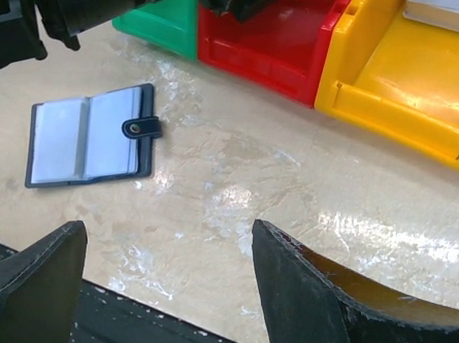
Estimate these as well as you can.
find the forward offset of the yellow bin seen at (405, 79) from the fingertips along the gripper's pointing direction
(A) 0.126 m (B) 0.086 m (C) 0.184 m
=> C
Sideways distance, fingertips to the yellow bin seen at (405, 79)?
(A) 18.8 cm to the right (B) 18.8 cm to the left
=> A
